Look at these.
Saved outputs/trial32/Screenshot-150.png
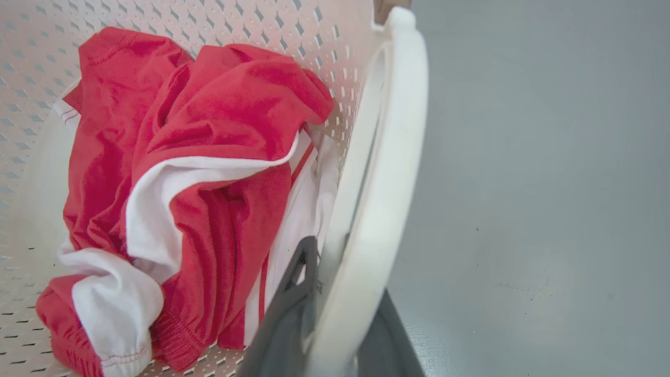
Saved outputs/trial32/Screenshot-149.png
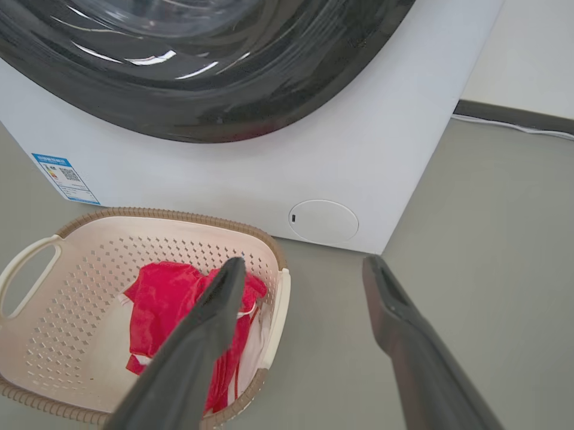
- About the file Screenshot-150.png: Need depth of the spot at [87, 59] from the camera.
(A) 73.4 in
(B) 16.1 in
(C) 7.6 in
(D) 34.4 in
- C
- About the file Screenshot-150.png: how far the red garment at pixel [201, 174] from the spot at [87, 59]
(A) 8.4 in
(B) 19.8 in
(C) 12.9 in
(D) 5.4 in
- D
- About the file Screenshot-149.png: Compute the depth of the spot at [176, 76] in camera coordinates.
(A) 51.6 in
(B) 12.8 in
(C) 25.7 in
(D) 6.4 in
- B
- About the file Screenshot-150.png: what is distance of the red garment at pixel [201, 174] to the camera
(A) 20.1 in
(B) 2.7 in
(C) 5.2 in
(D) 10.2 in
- C
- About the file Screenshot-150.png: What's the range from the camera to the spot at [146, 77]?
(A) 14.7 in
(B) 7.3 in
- B
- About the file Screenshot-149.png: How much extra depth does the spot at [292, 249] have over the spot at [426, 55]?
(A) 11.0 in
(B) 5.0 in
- A
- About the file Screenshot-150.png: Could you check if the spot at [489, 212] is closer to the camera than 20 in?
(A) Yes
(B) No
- A
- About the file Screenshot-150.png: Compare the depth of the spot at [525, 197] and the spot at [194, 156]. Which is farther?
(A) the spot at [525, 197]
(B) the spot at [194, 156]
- A
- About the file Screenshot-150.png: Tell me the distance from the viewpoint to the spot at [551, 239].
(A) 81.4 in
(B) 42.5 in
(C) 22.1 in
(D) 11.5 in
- D
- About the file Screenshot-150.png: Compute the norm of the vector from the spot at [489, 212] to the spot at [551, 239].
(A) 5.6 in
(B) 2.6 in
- B
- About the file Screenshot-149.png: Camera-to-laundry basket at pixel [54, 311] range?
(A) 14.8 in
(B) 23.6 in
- A
